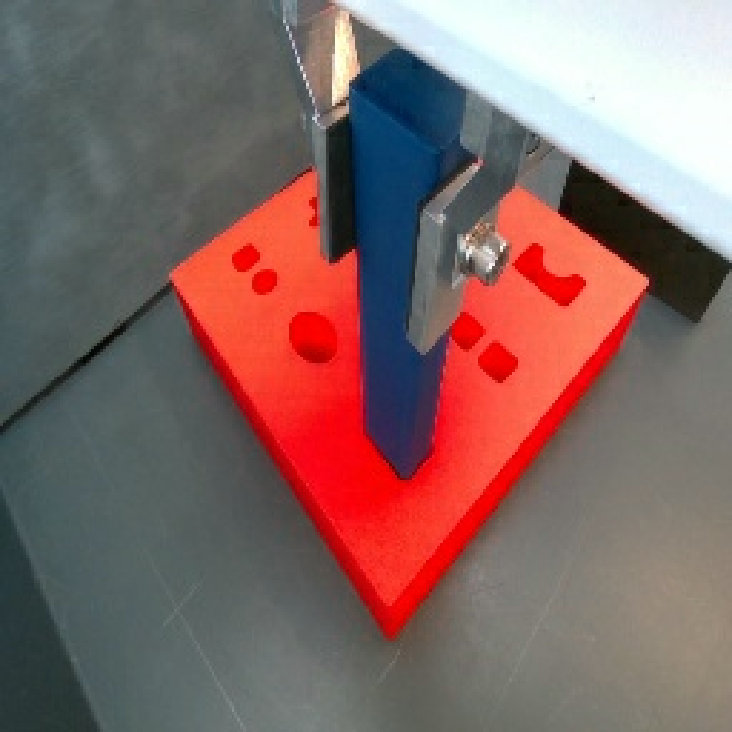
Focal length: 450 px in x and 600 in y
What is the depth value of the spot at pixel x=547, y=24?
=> About 69 millimeters.
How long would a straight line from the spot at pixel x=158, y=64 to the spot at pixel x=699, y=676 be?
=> About 479 millimeters.
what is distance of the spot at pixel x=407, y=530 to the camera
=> About 219 millimeters.
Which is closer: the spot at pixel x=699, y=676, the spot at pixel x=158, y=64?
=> The spot at pixel x=699, y=676.
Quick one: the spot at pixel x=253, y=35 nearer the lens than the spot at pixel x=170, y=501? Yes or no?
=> No.
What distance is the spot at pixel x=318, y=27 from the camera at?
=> About 126 millimeters.
